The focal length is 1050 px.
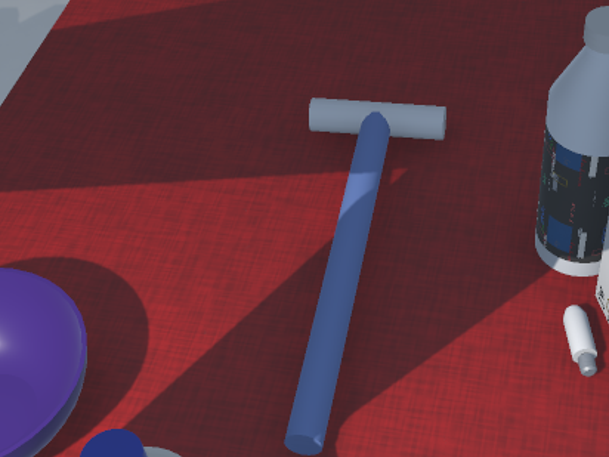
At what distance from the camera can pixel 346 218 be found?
0.777m

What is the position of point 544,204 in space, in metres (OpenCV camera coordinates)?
(0.168, -0.017, 0.725)

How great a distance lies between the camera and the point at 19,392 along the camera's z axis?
728 mm

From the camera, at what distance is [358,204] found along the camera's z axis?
78.5cm

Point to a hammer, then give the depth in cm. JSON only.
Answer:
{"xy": [348, 247], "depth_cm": 75.7}

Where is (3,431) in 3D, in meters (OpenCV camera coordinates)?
(-0.197, 0.134, 0.709)

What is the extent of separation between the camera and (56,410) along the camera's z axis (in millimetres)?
646

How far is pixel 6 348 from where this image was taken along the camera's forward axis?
74.7 centimetres

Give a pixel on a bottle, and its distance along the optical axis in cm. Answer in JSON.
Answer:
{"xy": [584, 144], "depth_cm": 65.7}

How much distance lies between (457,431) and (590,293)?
15.0 cm

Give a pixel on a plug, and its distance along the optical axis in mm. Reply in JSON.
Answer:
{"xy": [580, 339], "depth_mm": 692}

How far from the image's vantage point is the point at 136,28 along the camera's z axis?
1.000 metres

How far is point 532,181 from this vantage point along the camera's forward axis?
2.684 feet

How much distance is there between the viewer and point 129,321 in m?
0.765
